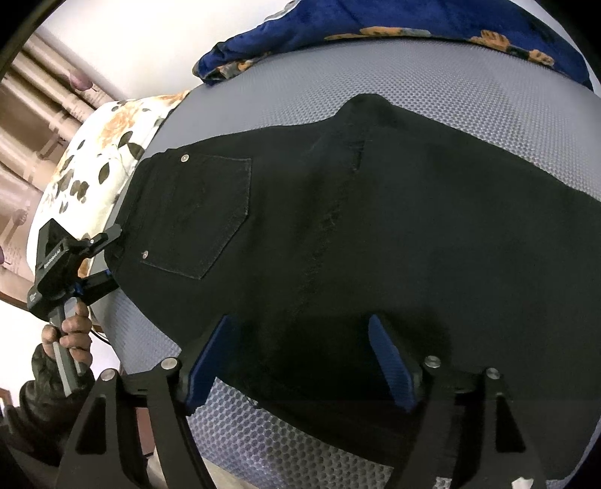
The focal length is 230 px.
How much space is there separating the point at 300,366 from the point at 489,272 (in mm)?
116

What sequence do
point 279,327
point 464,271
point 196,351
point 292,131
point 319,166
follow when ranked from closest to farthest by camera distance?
point 196,351 < point 464,271 < point 279,327 < point 319,166 < point 292,131

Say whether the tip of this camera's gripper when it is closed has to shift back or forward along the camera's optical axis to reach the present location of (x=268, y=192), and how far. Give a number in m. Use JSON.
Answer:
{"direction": "forward", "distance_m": 0.040}

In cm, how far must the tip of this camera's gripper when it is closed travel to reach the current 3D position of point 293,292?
1.7

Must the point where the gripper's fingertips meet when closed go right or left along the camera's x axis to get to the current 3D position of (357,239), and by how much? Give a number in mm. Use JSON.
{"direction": "right", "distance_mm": 32}

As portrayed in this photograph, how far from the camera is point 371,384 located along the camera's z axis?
10.1 cm

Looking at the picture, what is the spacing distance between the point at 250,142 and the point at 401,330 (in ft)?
0.644

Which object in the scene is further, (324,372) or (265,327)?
(265,327)

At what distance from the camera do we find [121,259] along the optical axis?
0.711 ft

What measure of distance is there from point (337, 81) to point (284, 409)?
1.030ft

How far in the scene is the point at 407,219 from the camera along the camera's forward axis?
0.400 ft

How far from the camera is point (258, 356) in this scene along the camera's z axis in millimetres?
130

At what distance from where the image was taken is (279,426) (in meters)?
0.118

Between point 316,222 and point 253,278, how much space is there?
54mm

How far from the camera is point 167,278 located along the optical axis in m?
0.182

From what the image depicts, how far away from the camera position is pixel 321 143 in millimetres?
165

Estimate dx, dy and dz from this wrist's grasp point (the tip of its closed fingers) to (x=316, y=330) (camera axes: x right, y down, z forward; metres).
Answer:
(0.008, 0.004, -0.008)

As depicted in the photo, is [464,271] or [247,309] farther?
[247,309]

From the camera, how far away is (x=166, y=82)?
50.3 centimetres

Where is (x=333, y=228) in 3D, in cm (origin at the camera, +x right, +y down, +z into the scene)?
(2.1, -1.6, 14.0)

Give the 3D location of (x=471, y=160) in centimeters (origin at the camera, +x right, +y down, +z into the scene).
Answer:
(11.6, -6.4, 11.4)

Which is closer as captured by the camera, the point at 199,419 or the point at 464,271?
the point at 464,271

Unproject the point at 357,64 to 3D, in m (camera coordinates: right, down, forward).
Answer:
(0.075, -0.246, 0.216)

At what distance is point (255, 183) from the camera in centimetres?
17.7

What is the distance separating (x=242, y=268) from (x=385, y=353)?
0.106 metres

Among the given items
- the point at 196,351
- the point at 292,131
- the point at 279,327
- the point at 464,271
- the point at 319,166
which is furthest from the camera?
the point at 292,131

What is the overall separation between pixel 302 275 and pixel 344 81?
0.756ft
